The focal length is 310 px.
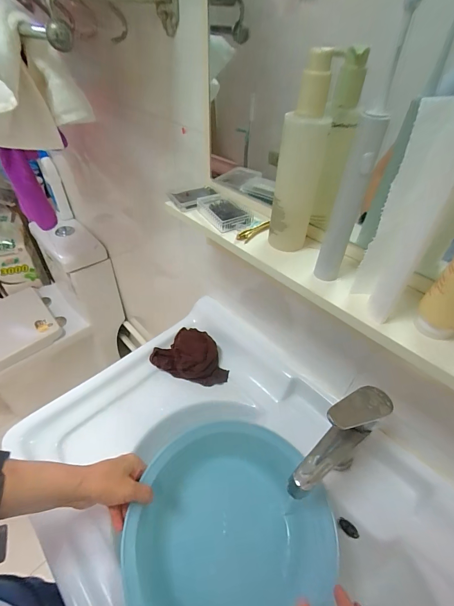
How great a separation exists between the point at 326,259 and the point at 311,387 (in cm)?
30.0

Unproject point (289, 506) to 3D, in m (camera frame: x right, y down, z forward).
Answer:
(0.104, 0.337, 0.507)

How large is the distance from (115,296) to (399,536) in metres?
1.165

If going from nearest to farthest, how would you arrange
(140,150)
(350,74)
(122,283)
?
(350,74)
(140,150)
(122,283)

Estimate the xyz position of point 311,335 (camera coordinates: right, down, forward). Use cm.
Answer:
(15.7, 6.0, 57.1)

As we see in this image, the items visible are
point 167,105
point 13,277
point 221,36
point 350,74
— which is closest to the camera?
point 350,74

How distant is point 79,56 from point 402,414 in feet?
2.823

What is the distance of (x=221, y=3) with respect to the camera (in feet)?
1.596

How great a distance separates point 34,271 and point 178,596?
1646mm

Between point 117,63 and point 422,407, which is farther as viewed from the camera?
point 117,63

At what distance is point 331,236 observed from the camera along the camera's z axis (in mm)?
327

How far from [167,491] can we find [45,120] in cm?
62.8

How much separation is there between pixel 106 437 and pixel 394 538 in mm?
482

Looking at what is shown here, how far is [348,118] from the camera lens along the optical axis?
13.42 inches

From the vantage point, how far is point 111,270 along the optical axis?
1.248 m

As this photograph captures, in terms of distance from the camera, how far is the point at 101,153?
0.814 meters

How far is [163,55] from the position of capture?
51.7cm

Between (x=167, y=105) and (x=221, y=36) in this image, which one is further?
(x=167, y=105)

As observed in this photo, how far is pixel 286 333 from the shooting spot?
61.1cm

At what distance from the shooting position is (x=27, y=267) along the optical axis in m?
1.611

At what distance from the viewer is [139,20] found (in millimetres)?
446

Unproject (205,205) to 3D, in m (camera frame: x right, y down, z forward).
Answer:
(-0.031, -0.143, 0.449)

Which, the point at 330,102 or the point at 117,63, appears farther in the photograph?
the point at 117,63
